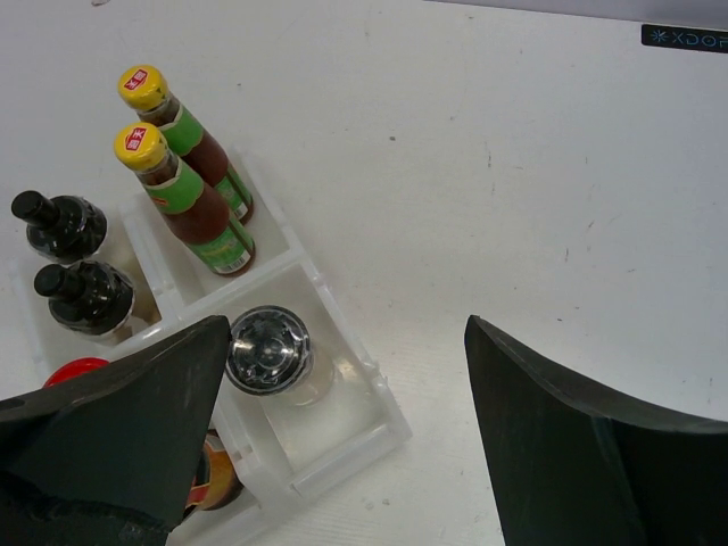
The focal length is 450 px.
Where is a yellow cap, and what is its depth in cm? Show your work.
Pixel: (142, 85)
Edge pixels: (126, 71), (159, 104)
Apparent size = sqrt((159 - 126)**2 + (104 - 71)**2) = 47 px
True size ~ 3.2 cm
Depth = focal length * true size / apparent size = 450 * 3.2 / 47 = 30.6 cm
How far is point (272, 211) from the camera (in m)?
0.401
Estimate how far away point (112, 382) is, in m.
0.090
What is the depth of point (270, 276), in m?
0.382
